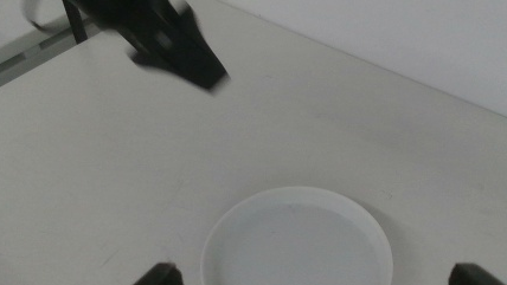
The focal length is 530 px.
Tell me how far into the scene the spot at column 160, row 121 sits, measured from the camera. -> roughly 709 millimetres
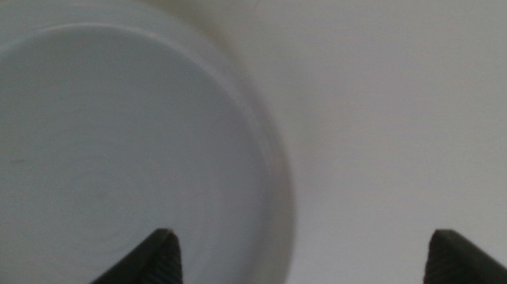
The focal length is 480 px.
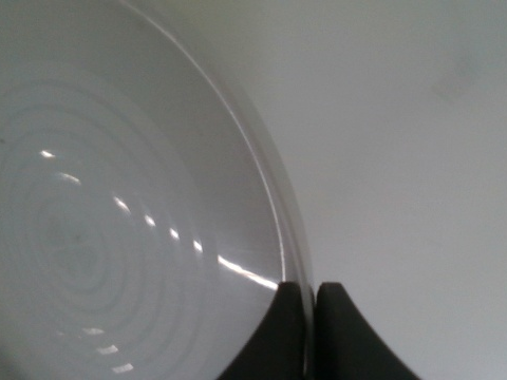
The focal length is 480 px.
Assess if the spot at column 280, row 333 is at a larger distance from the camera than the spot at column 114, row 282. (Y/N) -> N
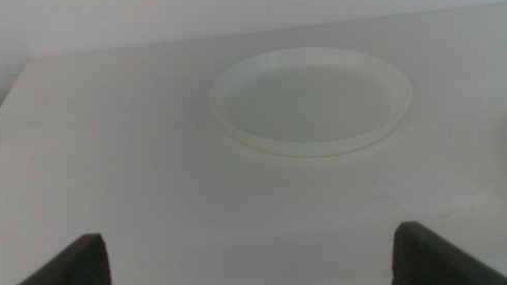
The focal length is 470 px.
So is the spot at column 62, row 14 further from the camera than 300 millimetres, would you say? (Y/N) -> Y
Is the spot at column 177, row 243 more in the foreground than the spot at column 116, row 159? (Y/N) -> Y
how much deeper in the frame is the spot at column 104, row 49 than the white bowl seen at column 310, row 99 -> roughly 150 millimetres
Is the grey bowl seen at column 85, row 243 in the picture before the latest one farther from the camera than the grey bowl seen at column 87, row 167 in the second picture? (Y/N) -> N
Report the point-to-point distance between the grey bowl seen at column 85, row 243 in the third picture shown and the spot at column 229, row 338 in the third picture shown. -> roughly 57 millimetres
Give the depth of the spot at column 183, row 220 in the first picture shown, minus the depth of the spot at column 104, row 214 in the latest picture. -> 240 millimetres
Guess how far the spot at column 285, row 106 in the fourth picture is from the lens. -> roughly 447 millimetres
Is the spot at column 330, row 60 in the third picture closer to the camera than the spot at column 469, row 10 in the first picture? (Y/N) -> Y
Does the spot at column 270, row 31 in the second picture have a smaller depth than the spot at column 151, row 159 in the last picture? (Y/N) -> Y
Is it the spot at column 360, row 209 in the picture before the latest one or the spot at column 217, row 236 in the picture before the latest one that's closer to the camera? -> the spot at column 217, row 236 in the picture before the latest one
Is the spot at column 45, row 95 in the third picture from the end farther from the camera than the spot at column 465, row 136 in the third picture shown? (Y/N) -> Y
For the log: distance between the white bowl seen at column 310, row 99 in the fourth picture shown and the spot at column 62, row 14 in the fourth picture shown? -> roughly 337 millimetres
